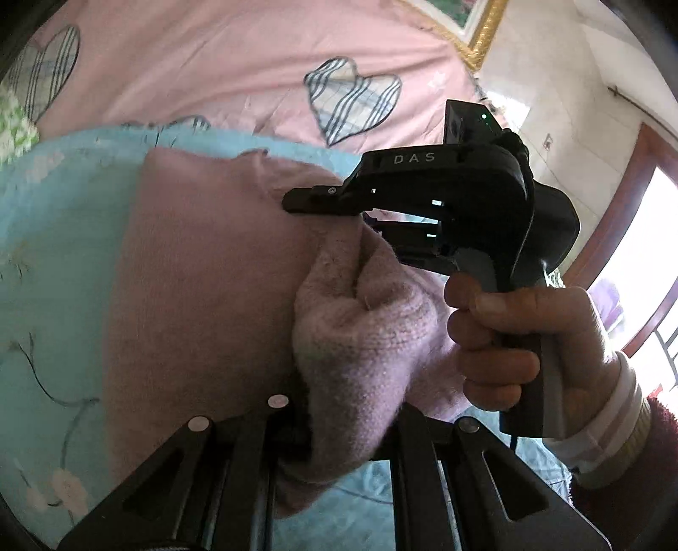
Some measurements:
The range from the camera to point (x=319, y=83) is 0.352 meters.
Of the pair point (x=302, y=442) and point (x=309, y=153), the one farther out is point (x=309, y=153).
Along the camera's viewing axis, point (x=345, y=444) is 0.068 meters out.
